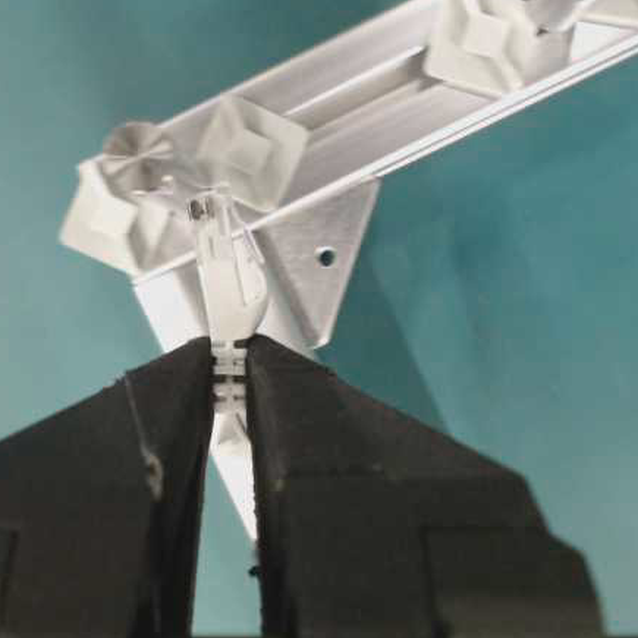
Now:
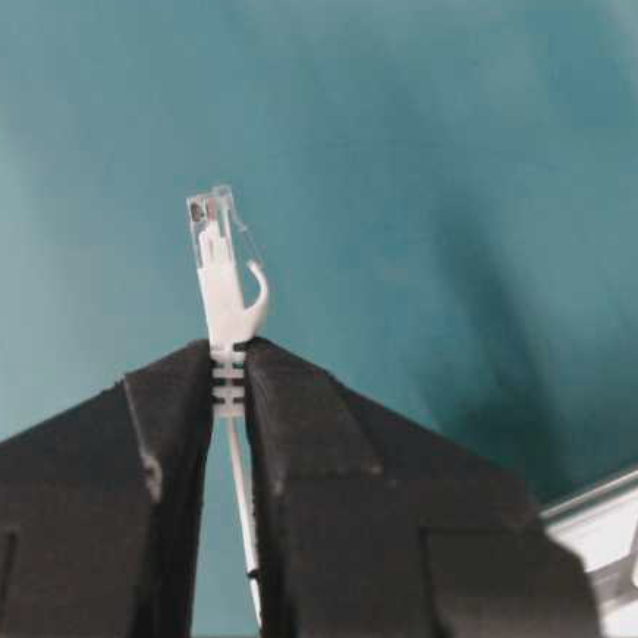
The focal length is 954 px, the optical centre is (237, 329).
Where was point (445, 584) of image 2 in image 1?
on the gripper
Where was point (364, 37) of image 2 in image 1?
out of view
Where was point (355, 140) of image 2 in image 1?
out of view
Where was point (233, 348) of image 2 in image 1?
moved
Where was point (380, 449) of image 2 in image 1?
on the gripper
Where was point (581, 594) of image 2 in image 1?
on the gripper
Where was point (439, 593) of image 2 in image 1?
on the gripper
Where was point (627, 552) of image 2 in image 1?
[422, 46]
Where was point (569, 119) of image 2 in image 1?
out of view
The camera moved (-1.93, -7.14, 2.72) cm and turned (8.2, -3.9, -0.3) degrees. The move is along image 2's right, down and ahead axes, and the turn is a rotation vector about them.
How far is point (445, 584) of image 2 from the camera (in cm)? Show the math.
Match in image 1: it moves with the camera, so can't triangulate
Estimated depth ≈ 7.5 cm
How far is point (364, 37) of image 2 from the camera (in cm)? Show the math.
Match in image 1: out of view, so can't triangulate
Estimated depth ≈ 23.4 cm
